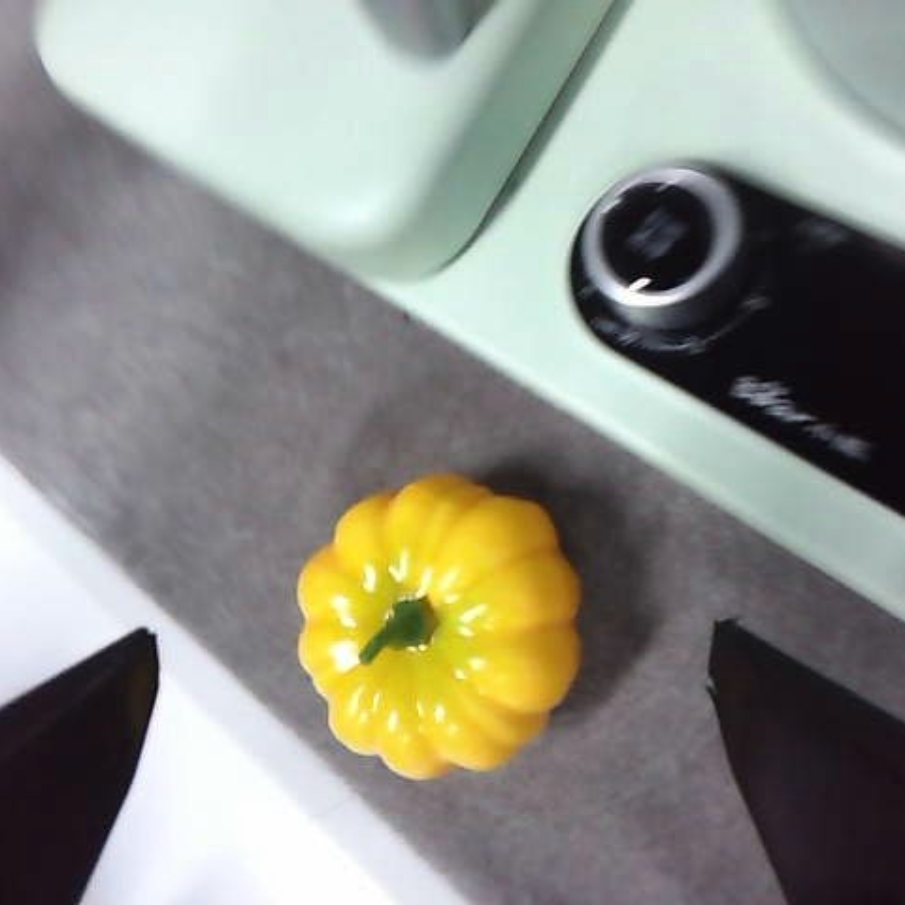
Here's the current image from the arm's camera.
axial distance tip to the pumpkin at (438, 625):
9 cm
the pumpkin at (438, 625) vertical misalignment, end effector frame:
down: 5 cm
